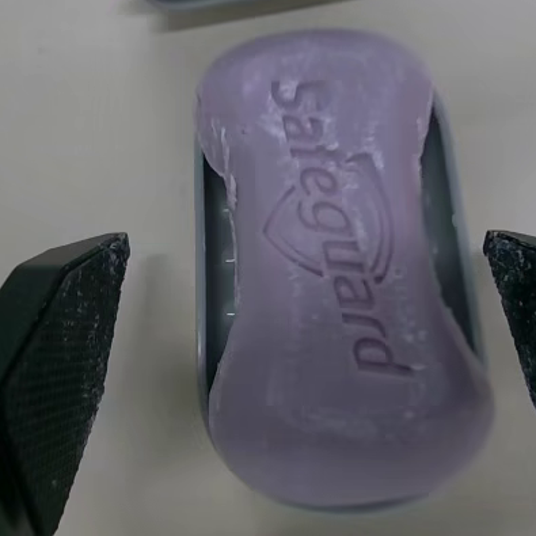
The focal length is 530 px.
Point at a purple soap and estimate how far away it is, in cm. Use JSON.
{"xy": [353, 400], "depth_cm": 7.6}
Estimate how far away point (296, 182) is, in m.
0.090
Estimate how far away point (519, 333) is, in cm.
8.5
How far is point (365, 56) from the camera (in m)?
0.099
